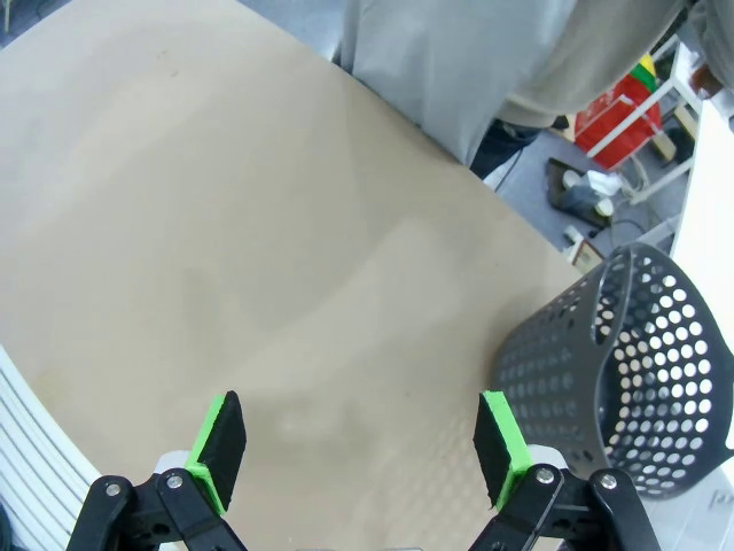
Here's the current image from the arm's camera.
In this image, the depth of the surface at (540, 297) is roughly 21 in.
The surface at (166, 350) lies at roughly 16 in from the camera.
Along the camera's viewing axis, the surface at (649, 343) is 17 in out.
Measured from the camera, the surface at (170, 317) is 16 in away.
From the look of it, the surface at (443, 435) is 17 in from the camera.
The surface at (360, 129) is at a depth of 21 in.
